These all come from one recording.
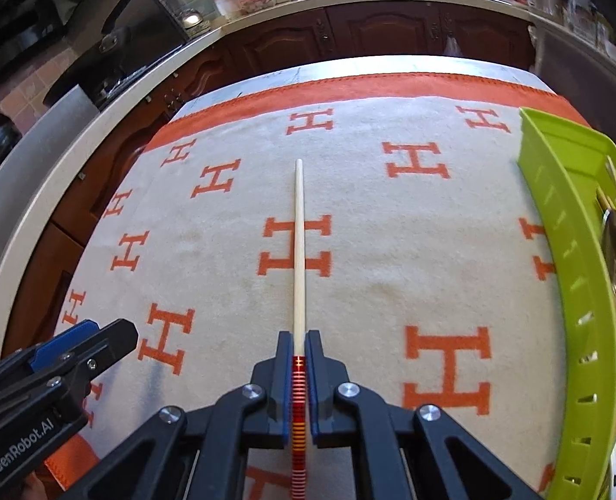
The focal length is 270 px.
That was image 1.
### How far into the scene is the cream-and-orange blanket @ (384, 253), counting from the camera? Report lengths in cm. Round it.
15 cm, roughly.

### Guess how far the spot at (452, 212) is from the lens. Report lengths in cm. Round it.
Close to 15 cm.

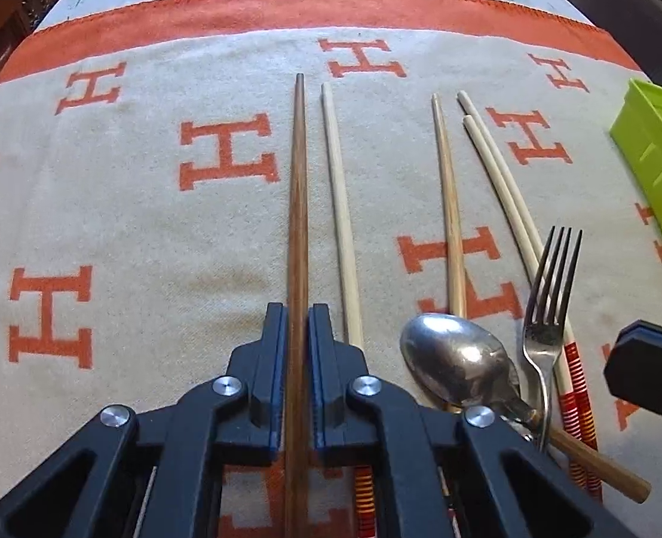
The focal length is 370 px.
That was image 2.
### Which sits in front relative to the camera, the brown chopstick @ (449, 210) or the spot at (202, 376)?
Going with the spot at (202, 376).

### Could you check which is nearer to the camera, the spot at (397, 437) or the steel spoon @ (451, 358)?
the spot at (397, 437)

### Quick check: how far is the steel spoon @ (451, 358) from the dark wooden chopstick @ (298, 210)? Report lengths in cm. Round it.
About 8 cm, straight-line.

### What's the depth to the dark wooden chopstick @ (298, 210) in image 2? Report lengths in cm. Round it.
Somewhere near 15 cm.

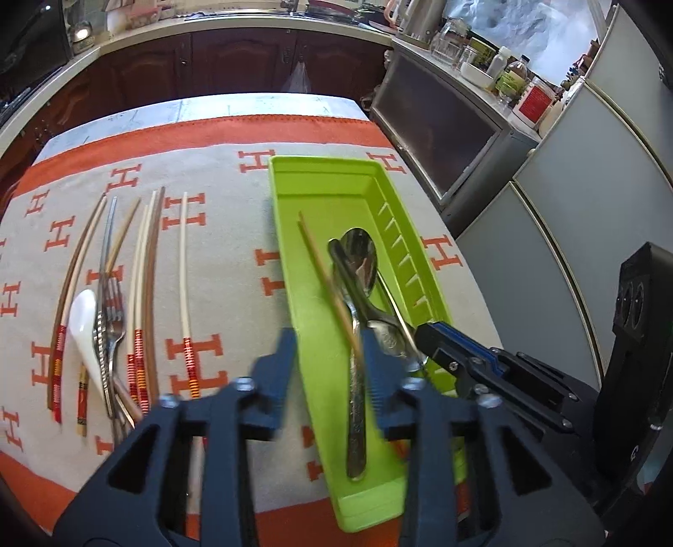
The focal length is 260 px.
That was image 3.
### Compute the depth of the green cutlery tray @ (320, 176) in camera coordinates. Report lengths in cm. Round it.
It's about 25 cm away.

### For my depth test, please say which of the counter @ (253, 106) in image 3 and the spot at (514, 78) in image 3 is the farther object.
The spot at (514, 78) in image 3 is further.

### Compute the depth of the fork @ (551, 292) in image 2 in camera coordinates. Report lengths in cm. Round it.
Approximately 14 cm.

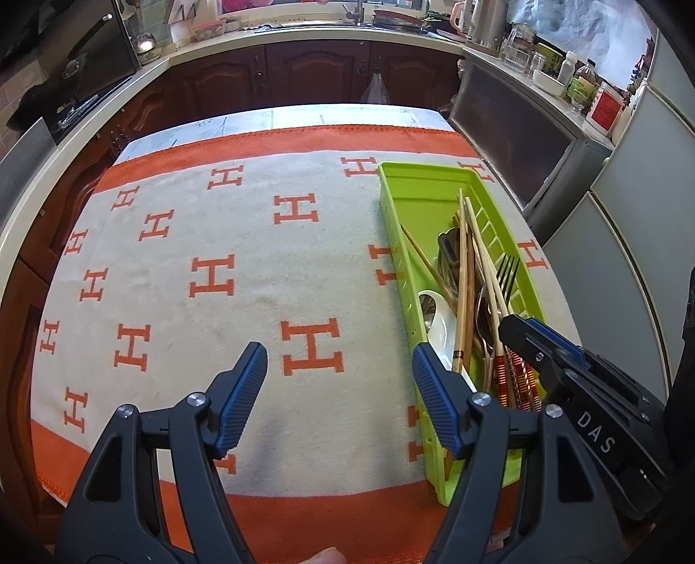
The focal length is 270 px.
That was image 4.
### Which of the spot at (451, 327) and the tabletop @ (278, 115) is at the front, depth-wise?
That's the spot at (451, 327).

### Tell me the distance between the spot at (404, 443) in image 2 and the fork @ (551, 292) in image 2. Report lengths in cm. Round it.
approx 11 cm

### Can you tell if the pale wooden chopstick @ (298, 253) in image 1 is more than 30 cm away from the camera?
No.

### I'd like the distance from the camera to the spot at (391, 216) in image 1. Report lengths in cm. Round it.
The depth is 16 cm.

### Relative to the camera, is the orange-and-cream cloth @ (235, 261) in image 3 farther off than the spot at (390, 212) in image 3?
No.

